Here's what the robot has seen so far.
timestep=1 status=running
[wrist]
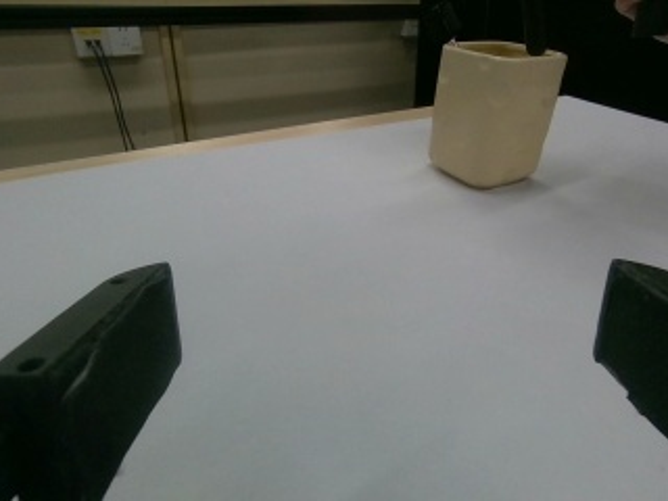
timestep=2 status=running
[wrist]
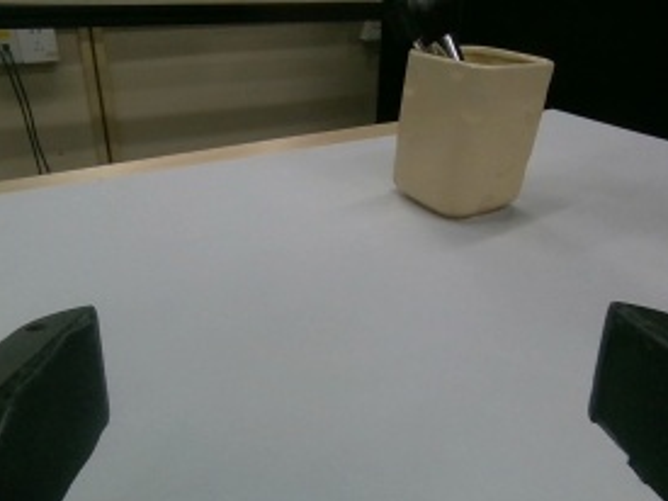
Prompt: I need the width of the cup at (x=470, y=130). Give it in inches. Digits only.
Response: 3.9

